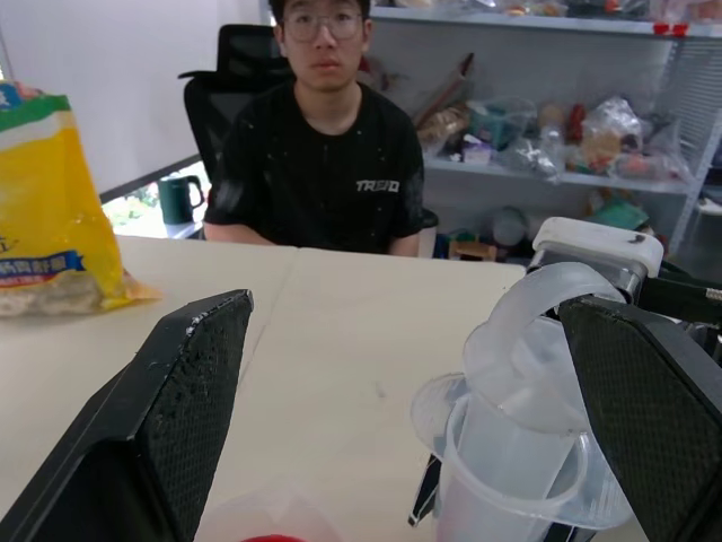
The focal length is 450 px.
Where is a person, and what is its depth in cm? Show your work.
Location: (328, 148)
Edge pixels: (235, 116), (414, 130)
Apparent span = sqrt((414 - 235)^2 + (130 - 116)^2) = 180 px
Physical span: about 37.6 cm
Depth = focal length * physical span / apparent span = 450 * 37.6 / 180 = 94.0 cm
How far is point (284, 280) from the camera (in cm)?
63.5
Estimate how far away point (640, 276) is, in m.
0.162
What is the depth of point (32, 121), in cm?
41.6
